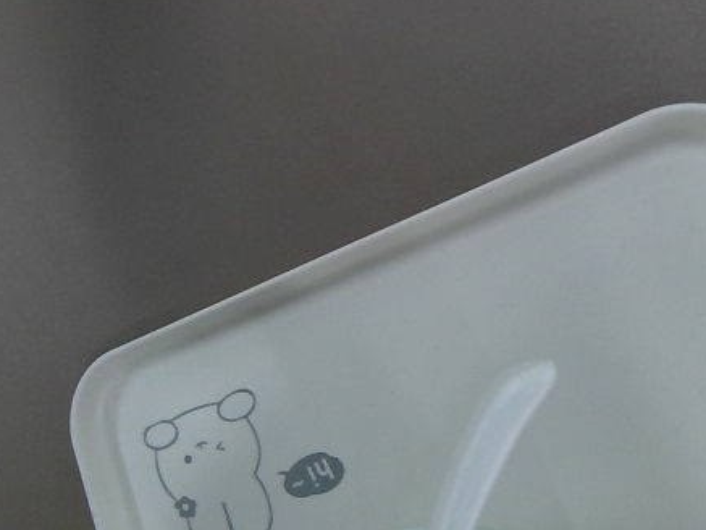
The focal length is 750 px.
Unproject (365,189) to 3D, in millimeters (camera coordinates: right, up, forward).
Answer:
(5, 31, 304)

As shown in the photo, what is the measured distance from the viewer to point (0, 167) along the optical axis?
380 millimetres

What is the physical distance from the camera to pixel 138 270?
0.34 m

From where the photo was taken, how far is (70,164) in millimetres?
363

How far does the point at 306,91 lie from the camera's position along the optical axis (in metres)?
0.32

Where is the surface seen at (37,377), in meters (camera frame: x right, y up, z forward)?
(-0.153, -0.055, 0.362)

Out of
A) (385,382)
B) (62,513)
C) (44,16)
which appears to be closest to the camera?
(385,382)

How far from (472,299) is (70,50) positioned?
0.23 meters

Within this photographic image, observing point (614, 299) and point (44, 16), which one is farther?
point (44, 16)

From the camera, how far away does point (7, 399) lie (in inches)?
14.51

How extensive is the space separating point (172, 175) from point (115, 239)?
4.2cm

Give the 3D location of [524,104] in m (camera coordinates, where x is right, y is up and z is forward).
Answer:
(0.065, 0.061, 0.283)

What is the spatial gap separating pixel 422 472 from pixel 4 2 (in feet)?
1.03

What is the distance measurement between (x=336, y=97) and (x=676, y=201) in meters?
0.14

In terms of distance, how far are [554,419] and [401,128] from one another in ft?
0.42

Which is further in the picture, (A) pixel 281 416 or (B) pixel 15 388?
(B) pixel 15 388

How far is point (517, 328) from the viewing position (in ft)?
0.91

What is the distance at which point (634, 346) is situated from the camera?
0.26 m

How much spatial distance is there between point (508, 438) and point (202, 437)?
133 mm

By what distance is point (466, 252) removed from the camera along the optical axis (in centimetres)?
28.6

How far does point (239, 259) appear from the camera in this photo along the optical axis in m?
0.32

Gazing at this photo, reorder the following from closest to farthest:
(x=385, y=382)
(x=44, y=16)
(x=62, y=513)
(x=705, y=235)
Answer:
1. (x=705, y=235)
2. (x=385, y=382)
3. (x=62, y=513)
4. (x=44, y=16)

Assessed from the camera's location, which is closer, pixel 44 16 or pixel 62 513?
pixel 62 513
